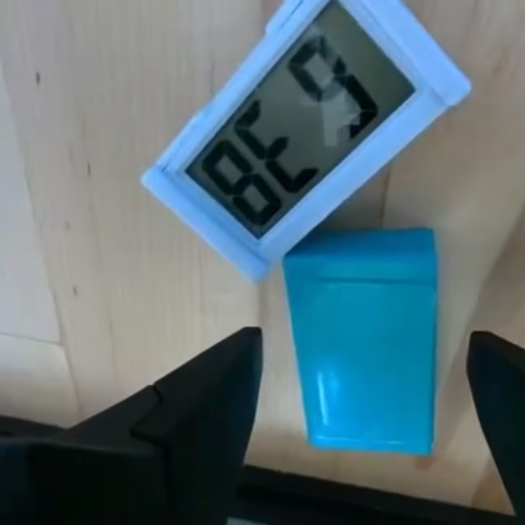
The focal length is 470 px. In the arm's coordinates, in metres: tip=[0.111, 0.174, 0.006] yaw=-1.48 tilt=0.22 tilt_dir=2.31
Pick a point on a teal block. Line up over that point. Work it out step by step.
Teal block: pixel (368, 339)
Going straight down, the gripper lands at: (363, 349)
Offset right in the picture ≈ 0.000 m
Offset up in the picture ≈ 0.005 m
Picture right, in the arm's axes = (cos(yaw), sin(yaw)) = (cos(-1.48), sin(-1.48)) = (0.091, -0.996)
Picture up, in the arm's axes = (-sin(yaw), cos(yaw)) = (0.996, 0.091)
Move = offset right * picture right + offset up * picture up = 0.000 * (0.091, -0.996) + 0.005 * (0.996, 0.091) = (0.005, 0.000) m
Target = tip + move = (0.111, 0.174) + (0.005, 0.000) = (0.116, 0.174) m
Distance to move = sqrt(0.005^2 + 0.000^2) = 0.005 m
Lined up to begin with (within 0.02 m)? 0.005 < 0.02, so yes
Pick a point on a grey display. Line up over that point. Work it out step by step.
Grey display: pixel (304, 127)
Going straight down, the gripper lands at: (363, 349)
Offset right in the picture ≈ -0.015 m
Offset up in the picture ≈ 0.050 m
Picture right, in the arm's axes = (cos(yaw), sin(yaw)) = (cos(-1.48), sin(-1.48)) = (0.091, -0.996)
Picture up, in the arm's axes = (-sin(yaw), cos(yaw)) = (0.996, 0.091)
Move = offset right * picture right + offset up * picture up = -0.015 * (0.091, -0.996) + 0.050 * (0.996, 0.091) = (0.048, 0.019) m
Target = tip + move = (0.111, 0.174) + (0.048, 0.019) = (0.159, 0.193) m
Distance to move = sqrt(0.048^2 + 0.019^2) = 0.052 m
Lined up to begin with (within 0.02 m)? 0.052 >= 0.02, so no
